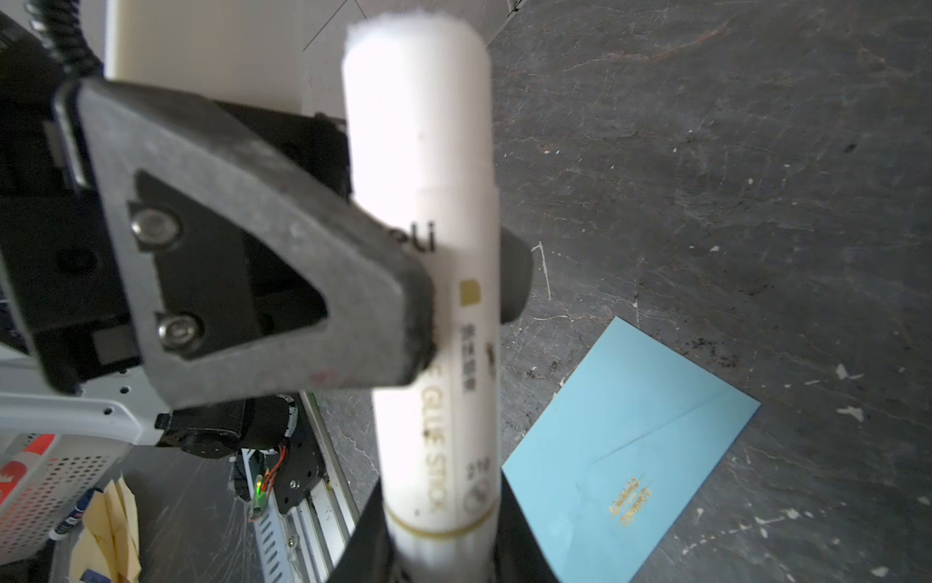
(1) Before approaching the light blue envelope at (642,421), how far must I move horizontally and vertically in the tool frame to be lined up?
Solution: right 158 mm and down 114 mm
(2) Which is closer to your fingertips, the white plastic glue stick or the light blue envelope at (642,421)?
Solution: the white plastic glue stick
